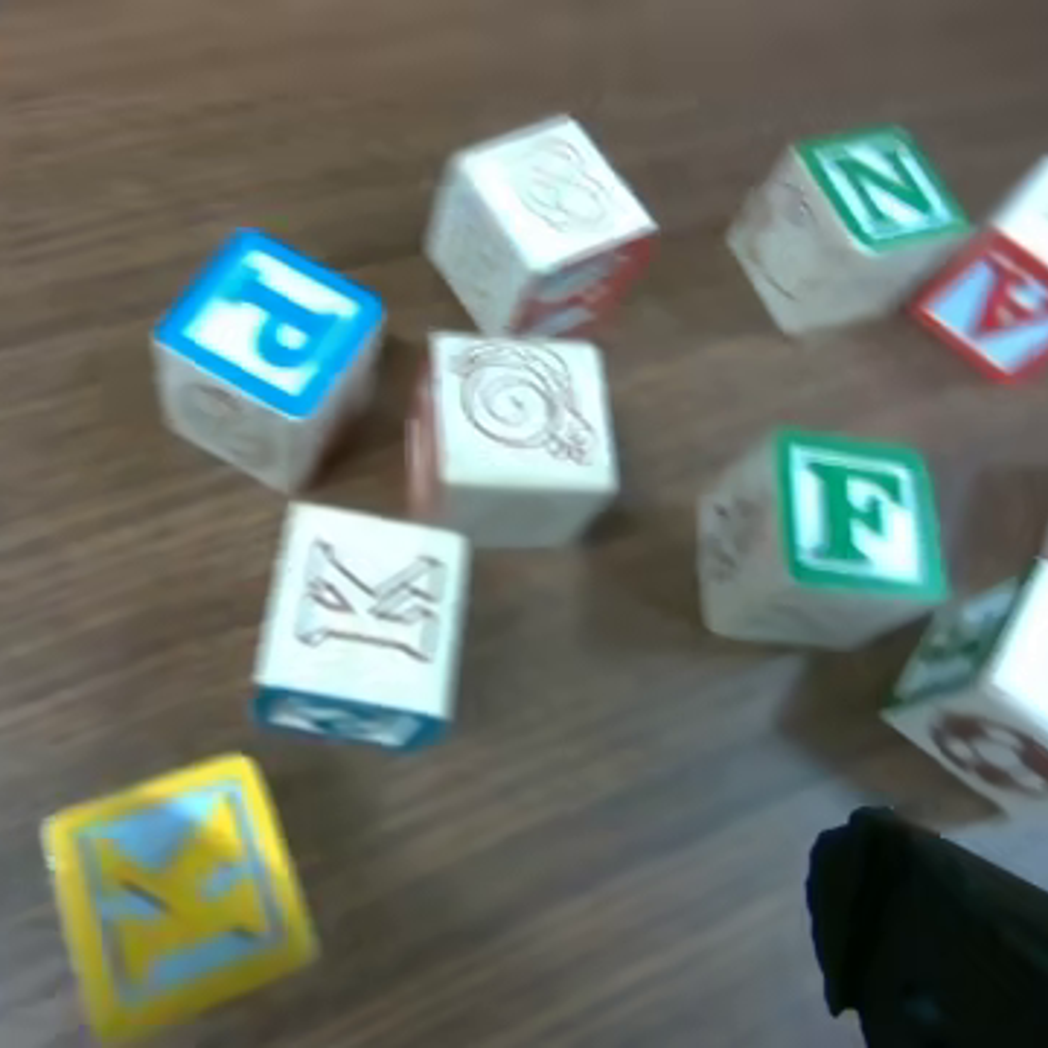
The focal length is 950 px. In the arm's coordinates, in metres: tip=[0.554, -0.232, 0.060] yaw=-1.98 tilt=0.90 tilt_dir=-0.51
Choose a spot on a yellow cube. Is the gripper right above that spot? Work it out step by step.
Yellow cube: at (179, 892)
Where the gripper would land: (327, 903)
Error right in the picture ≈ -0.022 m
Error up in the picture ≈ -0.001 m
Picture right, in the arm's axes = (cos(yaw), sin(yaw)) = (cos(-1.98), sin(-1.98)) = (-0.398, -0.917)
Picture up, in the arm's axes = (-sin(yaw), cos(yaw)) = (0.917, -0.398)
Move = error right · picture right + error up · picture up = -0.022 · (-0.398, -0.917) + (-0.001) · (0.917, -0.398) = (0.008, 0.021) m
Target = tip + move = (0.554, -0.232) + (0.008, 0.021) = (0.562, -0.211) m
Distance to move = √(0.008² + 0.021²) = 0.022 m
Lined up (within 0.02 m)? 0.022 ≥ 0.02, so no
